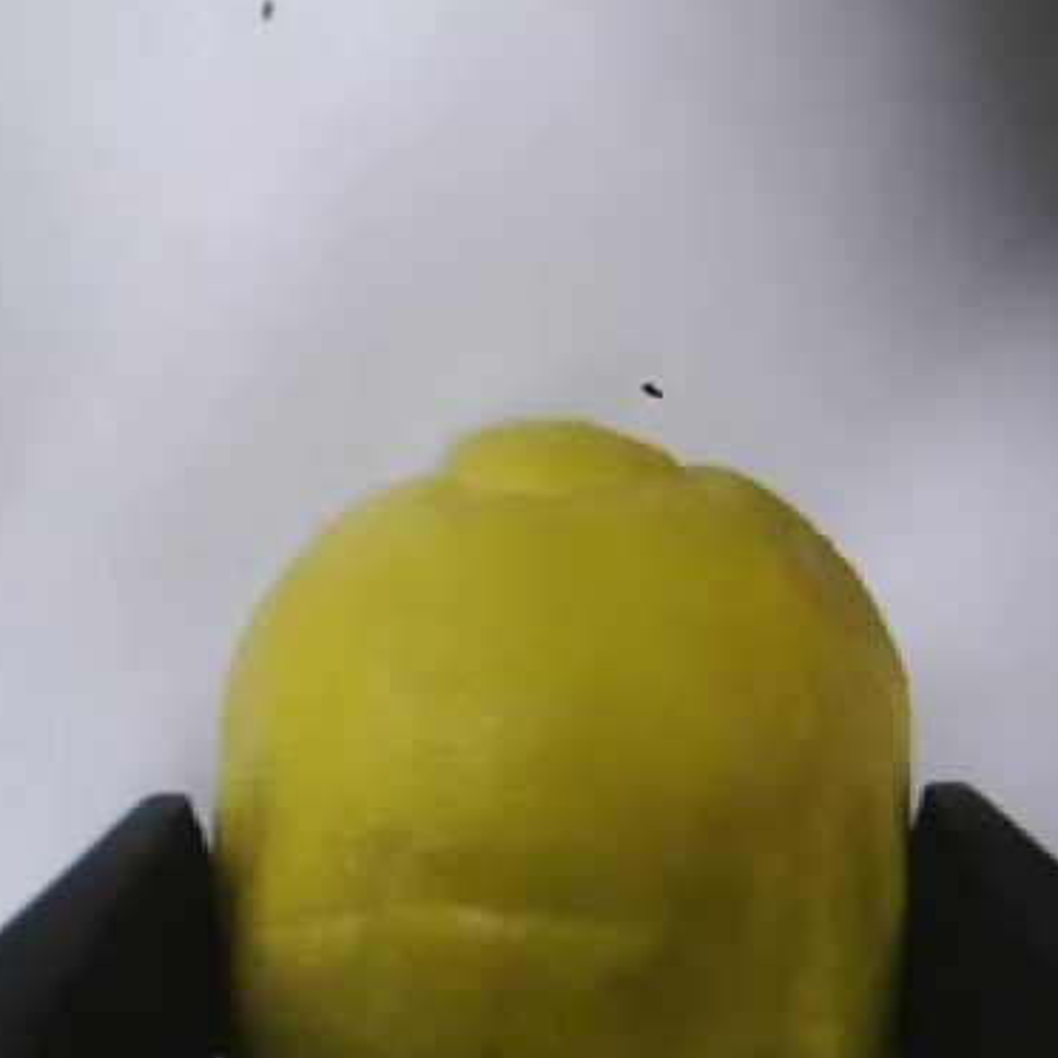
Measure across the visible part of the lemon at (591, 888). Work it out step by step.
True size ≈ 5.3 cm
Edges: (226, 888), (902, 888)
Apparent size = 902 - 226 = 676 px
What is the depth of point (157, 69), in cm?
15.8
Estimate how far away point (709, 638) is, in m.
0.100
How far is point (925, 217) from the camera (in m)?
0.164
